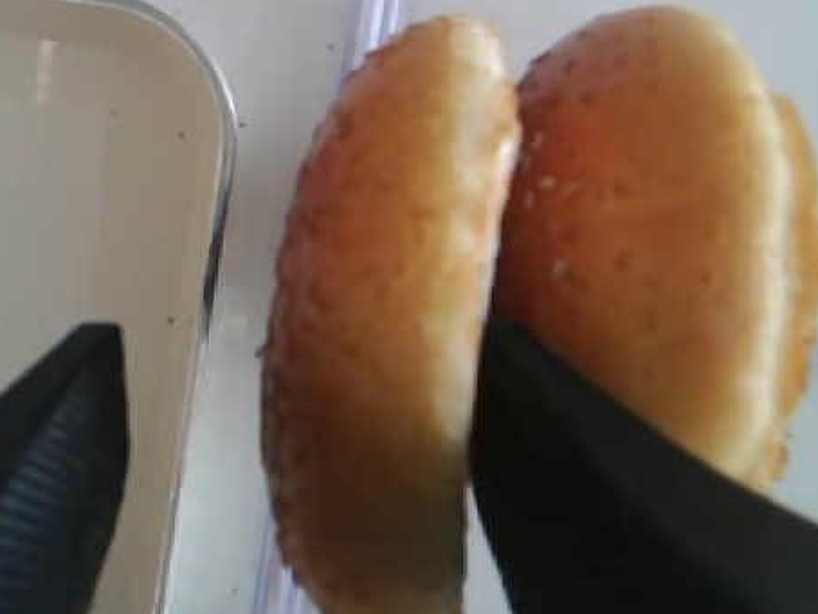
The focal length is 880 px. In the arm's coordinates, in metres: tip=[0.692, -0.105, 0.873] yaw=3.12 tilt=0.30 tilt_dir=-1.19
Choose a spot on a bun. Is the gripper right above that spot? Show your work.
Bun: at (388, 319)
Spot straight below the gripper: (299, 381)
Error right in the picture ≈ 0.013 m
Error up in the picture ≈ 0.016 m
Picture right, in the arm's axes = (cos(yaw), sin(yaw)) = (cos(3.12), sin(3.12)) = (-1.000, 0.022)
Picture up, in the arm's axes = (-sin(yaw), cos(yaw)) = (-0.022, -1.000)
Move = error right * picture right + error up * picture up = 0.013 * (-1.000, 0.022) + 0.016 * (-0.022, -1.000) = (-0.013, -0.016) m
New position = tip + move = (0.692, -0.105) + (-0.013, -0.016) = (0.679, -0.121) m
Length of the move = sqrt((-0.013)^2 + (-0.016)^2) = 0.021 m
Lined up (within 0.02 m)? 0.021 >= 0.02, so no
